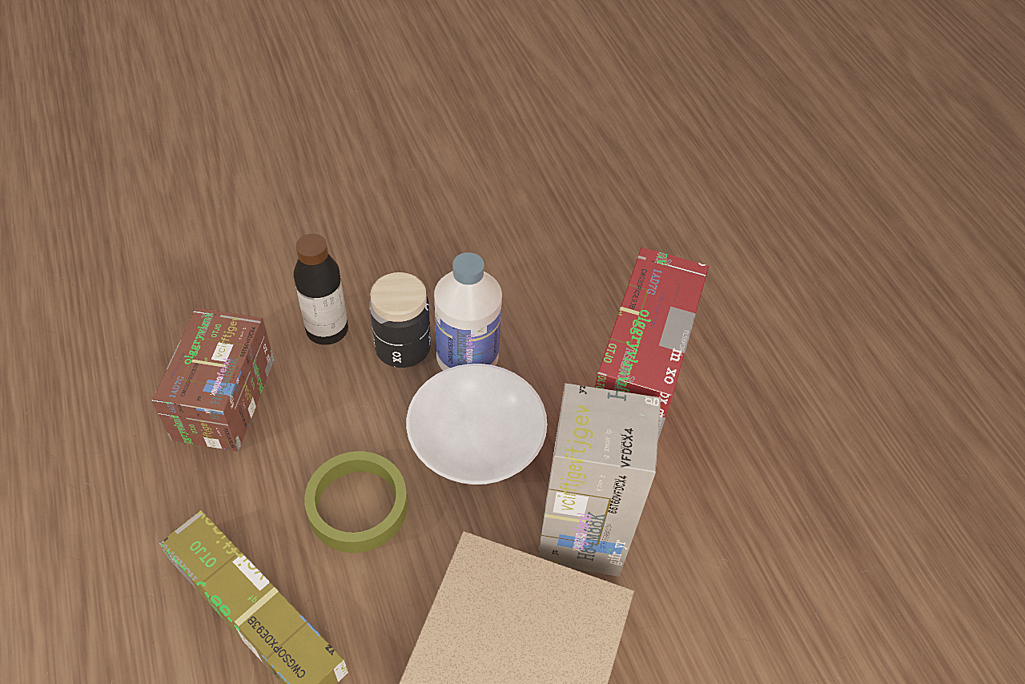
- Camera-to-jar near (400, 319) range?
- 923mm
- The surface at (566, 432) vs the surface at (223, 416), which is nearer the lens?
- The surface at (566, 432)
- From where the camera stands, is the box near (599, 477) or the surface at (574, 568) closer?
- The box near (599, 477)
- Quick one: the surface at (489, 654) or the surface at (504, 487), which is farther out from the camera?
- The surface at (504, 487)
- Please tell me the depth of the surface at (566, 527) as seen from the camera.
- 797mm
